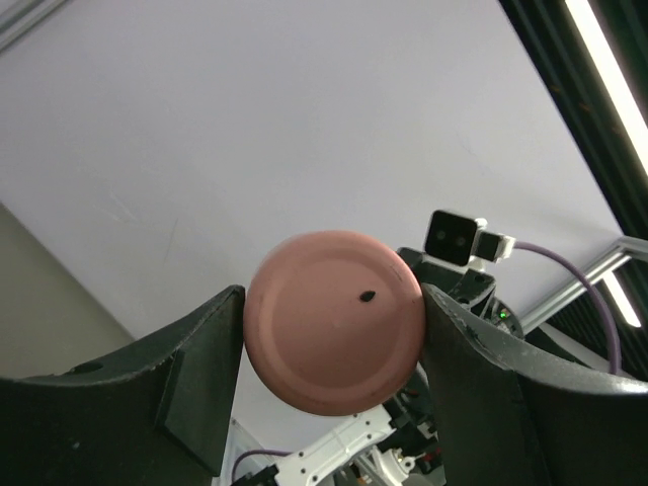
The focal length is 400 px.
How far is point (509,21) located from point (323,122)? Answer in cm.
About 39.2 cm.
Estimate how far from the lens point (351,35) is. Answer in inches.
It's roughly 27.4 in from the lens.
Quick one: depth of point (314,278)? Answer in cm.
Roughly 13.0 cm from the viewpoint.
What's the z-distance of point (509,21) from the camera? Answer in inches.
Point (509,21) sits about 28.5 in away.
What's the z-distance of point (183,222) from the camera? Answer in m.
About 0.730 m.
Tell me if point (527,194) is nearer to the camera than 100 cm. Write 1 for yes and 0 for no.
1
